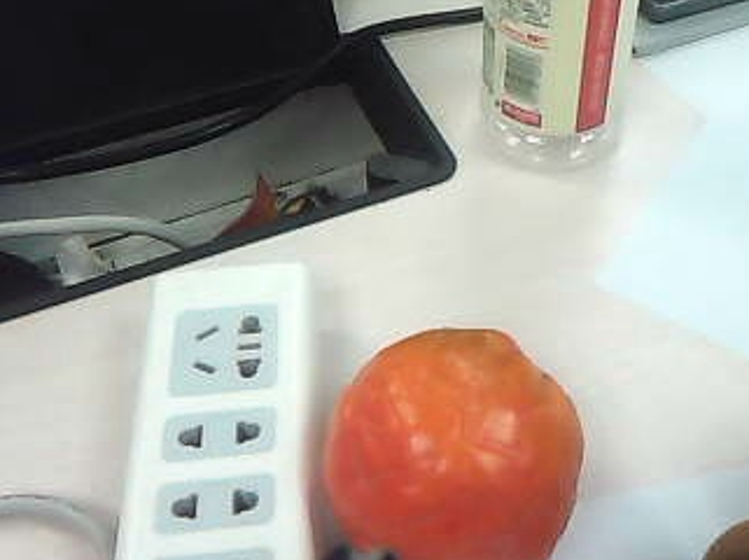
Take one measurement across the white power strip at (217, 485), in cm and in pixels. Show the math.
Physical size ≈ 5.4 cm
Opposite edges: (127, 474), (306, 496)
Apparent size = √((306 - 127)² + (496 - 474)²) = 180 px
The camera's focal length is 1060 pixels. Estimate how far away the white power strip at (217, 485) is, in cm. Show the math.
Depth = focal length × physical size / apparent size = 1060 × 5.4 / 180 = 31.8 cm
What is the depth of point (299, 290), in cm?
36.9
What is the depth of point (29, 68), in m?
0.466
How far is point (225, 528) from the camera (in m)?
0.306
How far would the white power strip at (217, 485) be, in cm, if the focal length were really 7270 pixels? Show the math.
Depth = focal length × physical size / apparent size = 7270 × 5.4 / 180 = 218.1 cm
